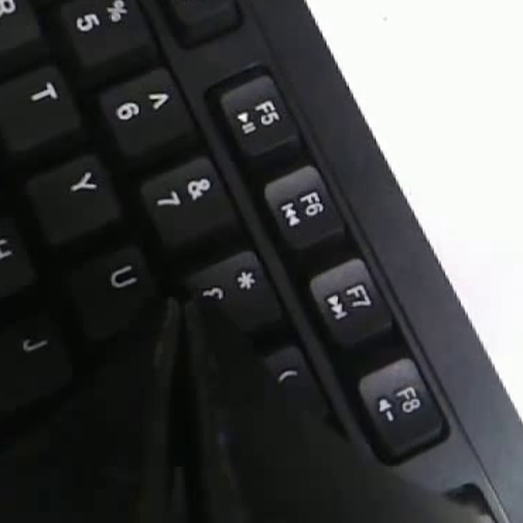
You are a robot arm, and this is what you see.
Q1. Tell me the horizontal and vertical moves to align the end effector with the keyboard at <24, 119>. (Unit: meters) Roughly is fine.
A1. To face the keyboard at <24, 119> head-on, the hand should translate 0.03 m left and 0.04 m up.

